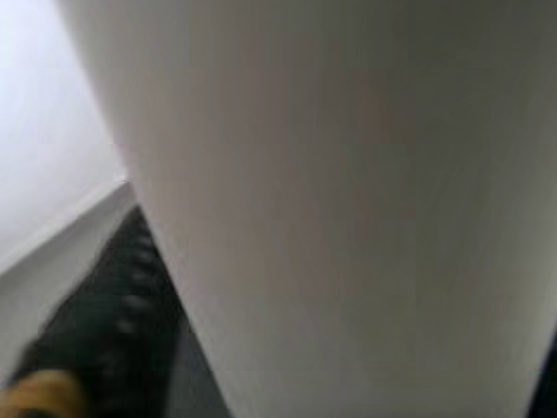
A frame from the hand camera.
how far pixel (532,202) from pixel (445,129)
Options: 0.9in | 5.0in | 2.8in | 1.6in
0.9in
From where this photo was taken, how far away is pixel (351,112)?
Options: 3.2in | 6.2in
3.2in
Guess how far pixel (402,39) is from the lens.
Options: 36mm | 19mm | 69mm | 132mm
69mm
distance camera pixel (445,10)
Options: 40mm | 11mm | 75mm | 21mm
75mm
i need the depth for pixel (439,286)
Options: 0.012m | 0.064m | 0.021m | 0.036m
0.064m
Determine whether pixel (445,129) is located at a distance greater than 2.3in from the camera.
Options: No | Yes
Yes
